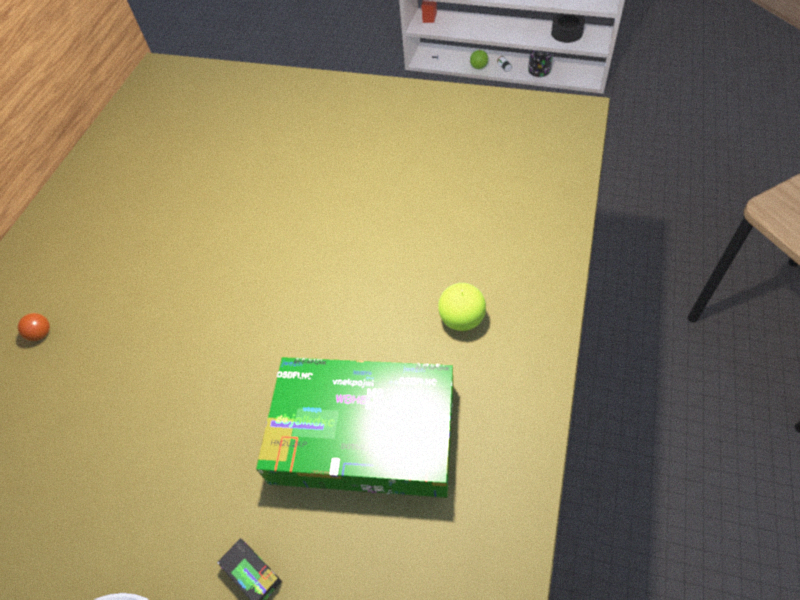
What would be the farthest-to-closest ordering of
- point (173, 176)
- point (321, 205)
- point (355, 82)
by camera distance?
point (355, 82) > point (173, 176) > point (321, 205)

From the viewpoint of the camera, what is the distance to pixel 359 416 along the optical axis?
30.83 inches

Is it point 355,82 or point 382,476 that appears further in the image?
point 355,82

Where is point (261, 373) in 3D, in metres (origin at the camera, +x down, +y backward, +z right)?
(0.107, -0.899, -0.201)

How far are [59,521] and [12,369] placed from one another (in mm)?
270

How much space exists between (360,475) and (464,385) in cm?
20.5

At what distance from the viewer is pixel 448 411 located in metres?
0.777

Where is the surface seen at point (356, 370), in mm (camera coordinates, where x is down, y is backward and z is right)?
(93, -820, -58)

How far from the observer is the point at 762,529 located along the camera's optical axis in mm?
1433

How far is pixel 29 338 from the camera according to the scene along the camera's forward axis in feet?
3.081

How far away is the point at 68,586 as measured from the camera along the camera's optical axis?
756 mm

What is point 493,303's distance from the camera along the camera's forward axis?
0.934 meters

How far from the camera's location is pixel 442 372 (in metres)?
0.808

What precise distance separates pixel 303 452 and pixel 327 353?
7.21 inches

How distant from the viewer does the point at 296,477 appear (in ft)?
2.517

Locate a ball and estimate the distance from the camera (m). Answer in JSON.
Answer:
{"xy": [33, 327], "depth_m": 0.934}

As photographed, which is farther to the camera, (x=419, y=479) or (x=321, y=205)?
(x=321, y=205)

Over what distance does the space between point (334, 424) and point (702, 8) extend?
8.568 feet
